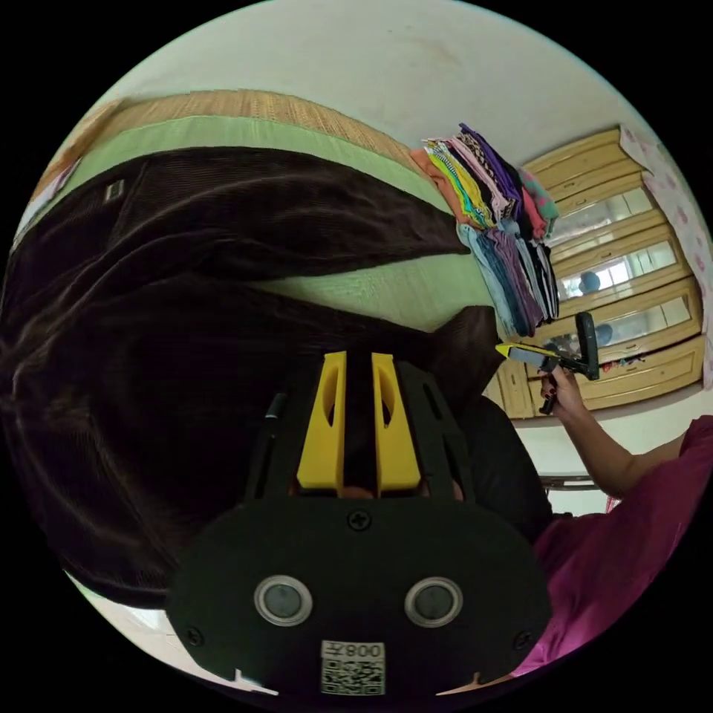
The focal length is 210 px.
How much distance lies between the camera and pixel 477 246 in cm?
73.9

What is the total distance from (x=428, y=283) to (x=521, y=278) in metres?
0.68

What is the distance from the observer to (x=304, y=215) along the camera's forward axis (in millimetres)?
288

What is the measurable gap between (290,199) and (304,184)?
0.197 ft

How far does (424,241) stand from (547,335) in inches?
70.10

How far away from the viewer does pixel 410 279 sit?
43.4 centimetres

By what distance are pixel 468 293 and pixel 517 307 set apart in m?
0.33

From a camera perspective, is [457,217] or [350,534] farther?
[457,217]

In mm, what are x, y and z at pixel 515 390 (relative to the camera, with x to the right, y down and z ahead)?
(1596, 272, 1773)

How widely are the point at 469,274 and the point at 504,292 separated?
0.738 feet

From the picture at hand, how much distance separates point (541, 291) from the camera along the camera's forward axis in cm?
90.2

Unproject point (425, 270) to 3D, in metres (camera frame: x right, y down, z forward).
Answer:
(0.165, -0.232, 0.480)

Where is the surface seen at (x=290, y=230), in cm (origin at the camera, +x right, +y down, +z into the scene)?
(-10.5, -20.1, 27.0)

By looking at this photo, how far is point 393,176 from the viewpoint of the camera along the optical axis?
55.9cm

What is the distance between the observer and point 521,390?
5.652 feet

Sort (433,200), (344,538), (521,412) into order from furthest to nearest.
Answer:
(521,412) → (433,200) → (344,538)

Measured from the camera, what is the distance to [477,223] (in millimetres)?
841

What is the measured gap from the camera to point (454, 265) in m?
0.60

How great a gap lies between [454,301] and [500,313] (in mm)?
418

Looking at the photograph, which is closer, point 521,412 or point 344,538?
point 344,538

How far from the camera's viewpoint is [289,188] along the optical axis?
0.28 metres

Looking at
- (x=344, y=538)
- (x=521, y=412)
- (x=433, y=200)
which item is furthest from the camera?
(x=521, y=412)

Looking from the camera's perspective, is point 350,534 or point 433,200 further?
point 433,200
